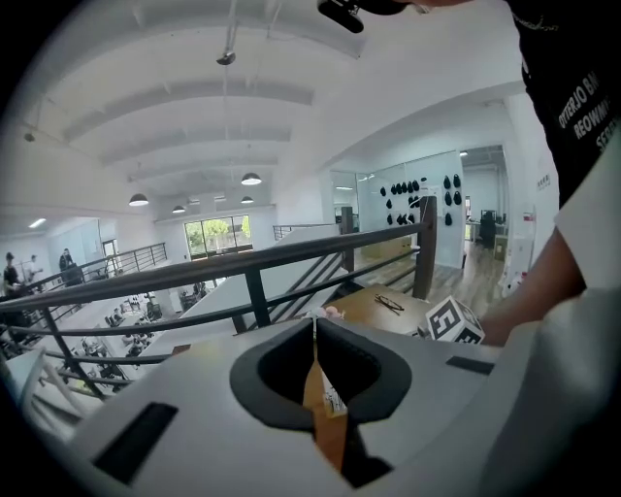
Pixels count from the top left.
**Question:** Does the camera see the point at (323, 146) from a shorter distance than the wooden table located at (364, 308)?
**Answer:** no

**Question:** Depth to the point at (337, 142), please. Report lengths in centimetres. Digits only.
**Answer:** 211.6

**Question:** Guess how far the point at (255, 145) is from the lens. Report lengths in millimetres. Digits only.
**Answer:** 3720

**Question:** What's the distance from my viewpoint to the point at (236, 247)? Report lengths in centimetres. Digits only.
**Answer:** 594.8

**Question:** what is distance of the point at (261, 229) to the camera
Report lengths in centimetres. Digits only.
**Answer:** 601.2

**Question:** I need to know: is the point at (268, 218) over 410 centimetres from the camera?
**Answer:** yes

